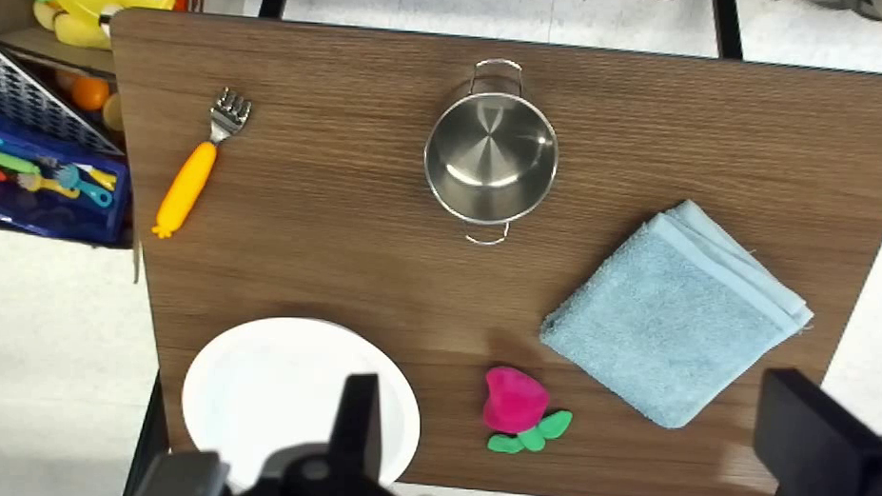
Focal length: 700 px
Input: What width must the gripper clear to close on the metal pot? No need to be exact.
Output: 10 centimeters.
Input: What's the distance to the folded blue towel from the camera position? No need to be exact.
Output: 58 centimeters.
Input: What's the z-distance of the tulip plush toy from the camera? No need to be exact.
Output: 65 centimeters.
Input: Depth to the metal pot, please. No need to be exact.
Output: 55 centimeters.
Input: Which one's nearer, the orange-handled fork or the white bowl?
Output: The orange-handled fork.
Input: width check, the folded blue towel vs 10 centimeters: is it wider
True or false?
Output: True.
